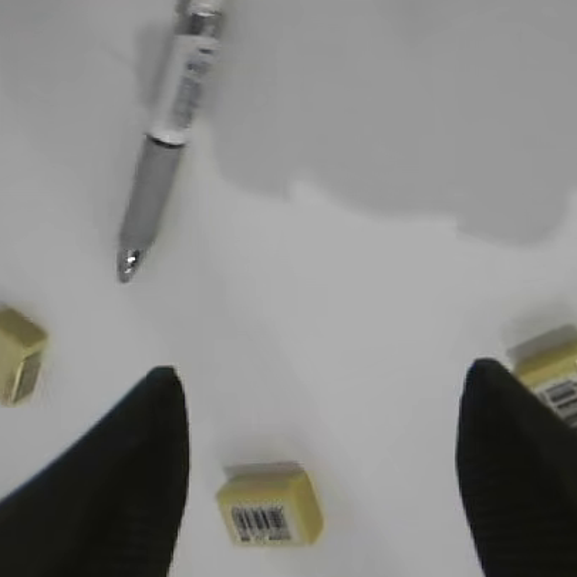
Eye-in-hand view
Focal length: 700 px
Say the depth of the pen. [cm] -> From the viewpoint of this photo, the pen is 21.4 cm away.
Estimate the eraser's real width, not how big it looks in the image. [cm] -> The eraser is roughly 3.5 cm across.
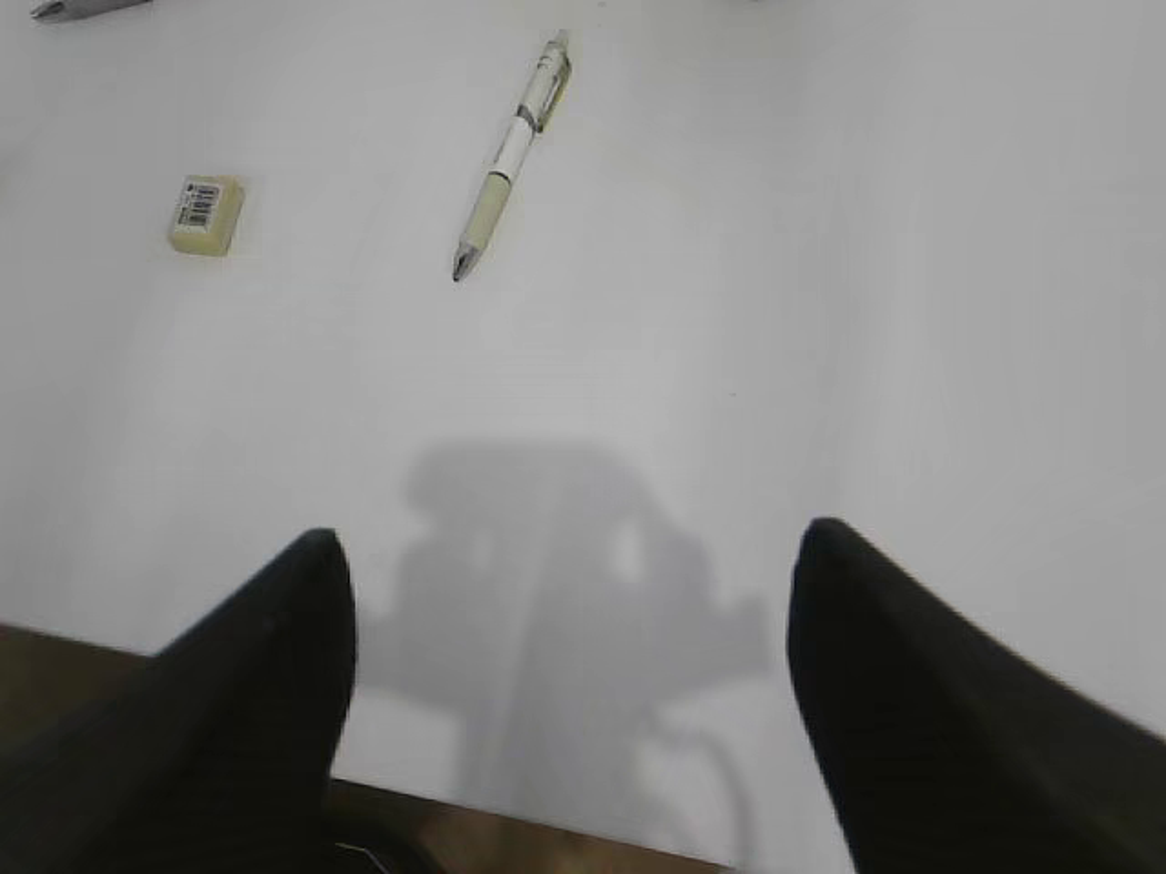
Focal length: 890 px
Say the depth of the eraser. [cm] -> From the viewpoint of this photo, the eraser is 36.7 cm away.
